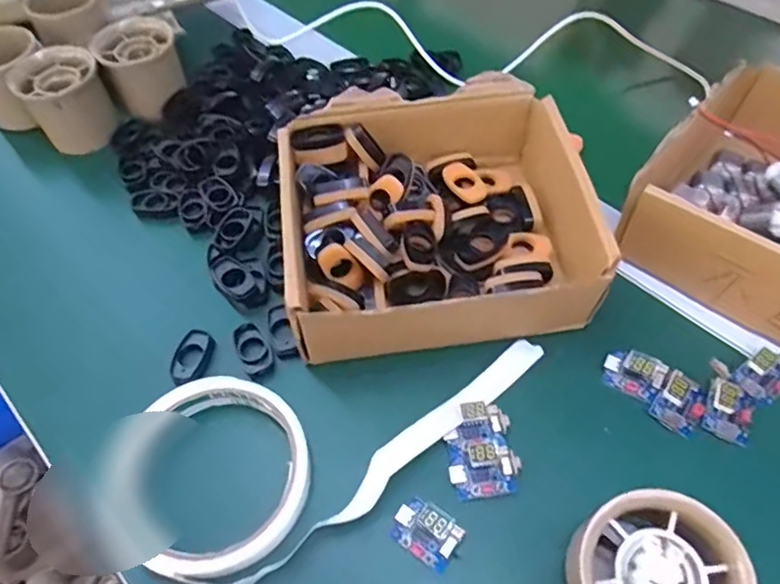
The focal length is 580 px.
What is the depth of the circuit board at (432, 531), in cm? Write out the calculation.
Edge pixels: (397, 512), (454, 552)
Physical span ≈ 3.2 cm
Apparent span = √((454 - 397)² + (552 - 512)²) = 70 px
Depth = focal length × physical span / apparent span = 580 × 3.2 / 70 = 26.5 cm
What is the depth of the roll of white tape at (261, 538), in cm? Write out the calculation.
Edge pixels: (218, 375), (218, 578)
Physical span ≈ 9.7 cm
Apparent span = 578 - 375 = 203 px
Depth = focal length × physical span / apparent span = 580 × 9.7 / 203 = 27.7 cm
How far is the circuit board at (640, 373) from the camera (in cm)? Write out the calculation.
Edge pixels: (604, 359), (663, 386)
Physical span ≈ 3.4 cm
Apparent span = √((663 - 604)² + (386 - 359)²) = 65 px
Depth = focal length × physical span / apparent span = 580 × 3.4 / 65 = 30.3 cm
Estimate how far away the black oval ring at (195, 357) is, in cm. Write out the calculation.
Edge pixels: (199, 329), (178, 385)
Physical span ≈ 3.3 cm
Apparent span = √((199 - 178)² + (385 - 329)²) = 60 px
Depth = focal length × physical span / apparent span = 580 × 3.3 / 60 = 31.9 cm
